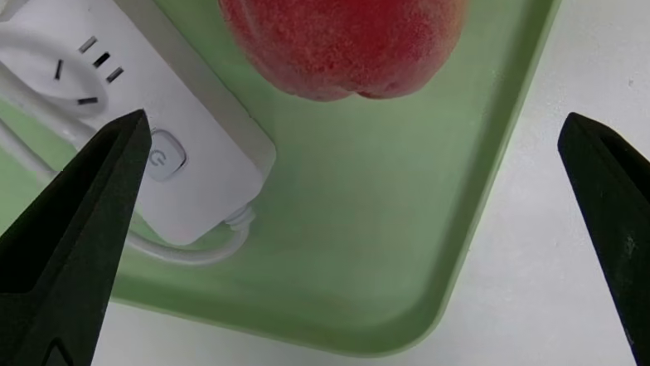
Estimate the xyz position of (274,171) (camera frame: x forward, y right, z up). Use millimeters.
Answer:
(220, -21, 5)

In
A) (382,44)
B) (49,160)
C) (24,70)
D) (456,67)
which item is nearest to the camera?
(382,44)

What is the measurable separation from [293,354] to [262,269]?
0.050 metres

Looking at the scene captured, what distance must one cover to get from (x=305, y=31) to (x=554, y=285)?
0.170m

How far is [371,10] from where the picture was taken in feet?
0.413

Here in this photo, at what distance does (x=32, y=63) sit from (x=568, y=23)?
187 millimetres

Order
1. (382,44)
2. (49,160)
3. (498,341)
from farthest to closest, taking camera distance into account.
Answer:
(498,341) → (49,160) → (382,44)

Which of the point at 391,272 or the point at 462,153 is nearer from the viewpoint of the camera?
the point at 462,153

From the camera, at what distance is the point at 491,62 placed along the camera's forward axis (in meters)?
0.198

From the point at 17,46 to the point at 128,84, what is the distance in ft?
0.125

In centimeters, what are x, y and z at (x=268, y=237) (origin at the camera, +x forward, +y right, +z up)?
(23.2, -2.5, -2.3)

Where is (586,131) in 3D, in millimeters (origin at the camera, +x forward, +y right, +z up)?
(109, 52, 10)

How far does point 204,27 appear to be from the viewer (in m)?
0.198

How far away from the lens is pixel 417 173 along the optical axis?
217 mm

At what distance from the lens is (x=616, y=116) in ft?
0.675

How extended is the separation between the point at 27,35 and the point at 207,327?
0.151 meters

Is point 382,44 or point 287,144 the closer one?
point 382,44

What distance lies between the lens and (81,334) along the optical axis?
8.3 centimetres

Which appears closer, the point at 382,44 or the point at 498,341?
the point at 382,44

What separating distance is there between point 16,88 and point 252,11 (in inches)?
3.77

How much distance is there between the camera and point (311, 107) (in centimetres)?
20.8

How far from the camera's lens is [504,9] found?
0.190 m

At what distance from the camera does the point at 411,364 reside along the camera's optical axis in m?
0.258
